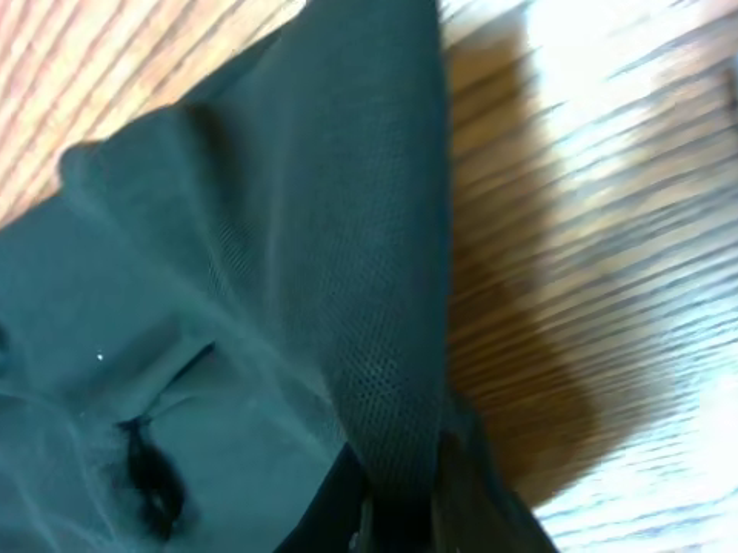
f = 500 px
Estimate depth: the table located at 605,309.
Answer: around 149 mm
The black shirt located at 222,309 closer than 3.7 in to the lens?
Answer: no
